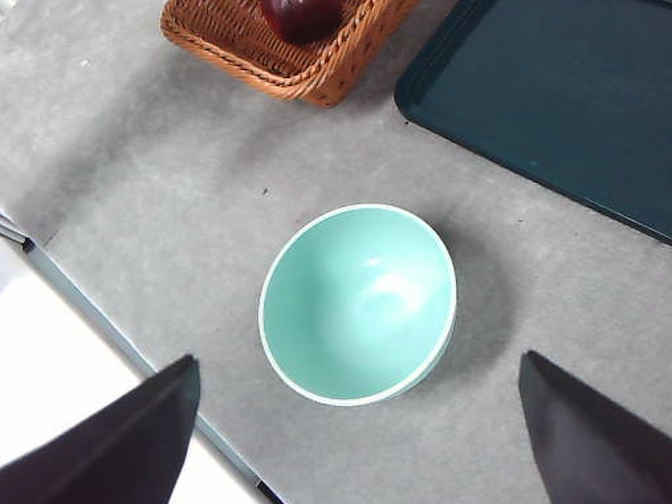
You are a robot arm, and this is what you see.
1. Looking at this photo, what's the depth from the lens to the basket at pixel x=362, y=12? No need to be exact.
About 42 cm from the camera.
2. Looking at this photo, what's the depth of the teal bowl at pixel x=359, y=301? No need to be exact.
About 39 cm from the camera.
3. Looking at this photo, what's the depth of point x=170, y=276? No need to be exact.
About 47 cm from the camera.
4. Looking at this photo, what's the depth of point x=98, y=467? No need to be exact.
About 9 cm from the camera.
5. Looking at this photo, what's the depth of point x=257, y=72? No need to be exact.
About 43 cm from the camera.
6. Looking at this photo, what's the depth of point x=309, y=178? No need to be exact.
About 46 cm from the camera.
